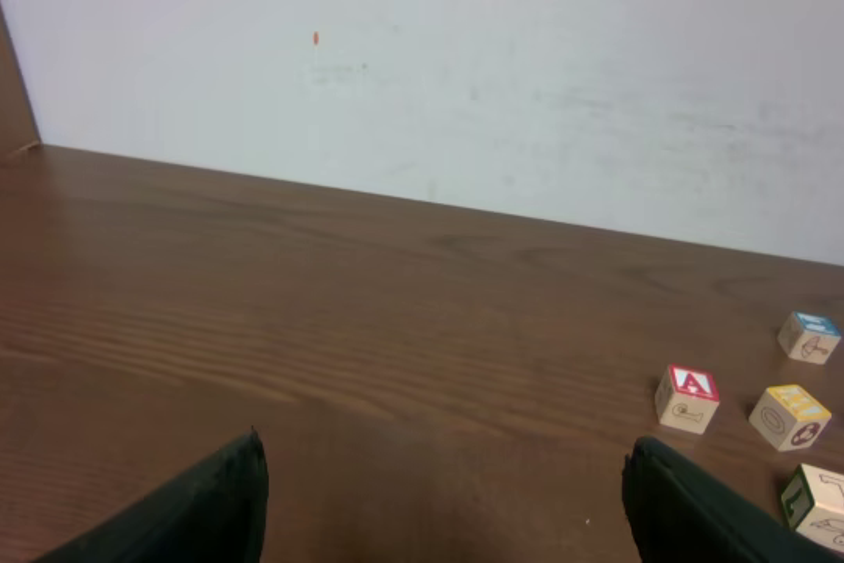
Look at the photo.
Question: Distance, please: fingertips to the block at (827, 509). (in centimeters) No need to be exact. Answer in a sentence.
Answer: From the end effector fingertips to the block at (827, 509) it is 27 cm.

